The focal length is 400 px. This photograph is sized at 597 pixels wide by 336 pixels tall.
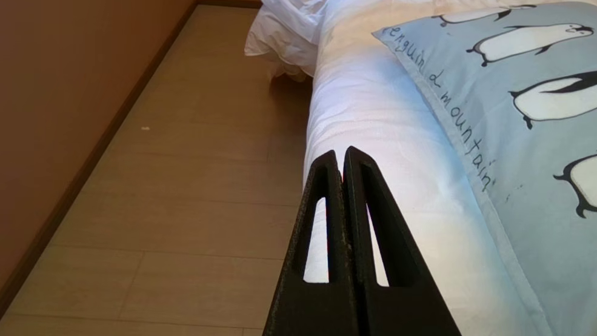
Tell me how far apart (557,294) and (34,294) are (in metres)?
1.113

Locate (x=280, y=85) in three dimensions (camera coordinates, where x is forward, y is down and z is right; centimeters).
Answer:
(175.1, -36.2, -7.5)

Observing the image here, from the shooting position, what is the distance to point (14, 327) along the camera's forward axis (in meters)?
0.911

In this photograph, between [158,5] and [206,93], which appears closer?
[206,93]

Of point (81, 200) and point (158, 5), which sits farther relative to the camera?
point (158, 5)

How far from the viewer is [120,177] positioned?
4.224 ft

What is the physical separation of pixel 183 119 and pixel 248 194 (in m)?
0.483

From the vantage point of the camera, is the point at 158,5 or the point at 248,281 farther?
the point at 158,5

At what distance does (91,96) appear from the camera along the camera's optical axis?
1295 millimetres

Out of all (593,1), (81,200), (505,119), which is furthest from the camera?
(81,200)

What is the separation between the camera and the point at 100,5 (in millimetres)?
1331

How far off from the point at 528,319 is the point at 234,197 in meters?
0.981

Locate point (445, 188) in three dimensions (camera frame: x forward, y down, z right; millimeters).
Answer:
(465, 25, 175)

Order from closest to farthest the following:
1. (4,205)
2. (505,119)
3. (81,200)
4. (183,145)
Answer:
(505,119) < (4,205) < (81,200) < (183,145)

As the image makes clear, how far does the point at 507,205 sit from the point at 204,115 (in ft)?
4.436

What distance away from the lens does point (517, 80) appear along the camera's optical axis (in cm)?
42.1

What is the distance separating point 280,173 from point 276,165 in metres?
0.041

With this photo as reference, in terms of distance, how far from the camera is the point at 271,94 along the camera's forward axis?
1.697 meters

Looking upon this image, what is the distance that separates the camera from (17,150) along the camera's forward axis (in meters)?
0.973

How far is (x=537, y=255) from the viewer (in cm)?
31.1

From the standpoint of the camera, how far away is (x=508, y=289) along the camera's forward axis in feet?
1.223

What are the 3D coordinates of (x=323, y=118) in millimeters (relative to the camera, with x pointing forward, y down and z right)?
(623, -77, 40)

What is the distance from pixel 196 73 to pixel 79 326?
1.188m
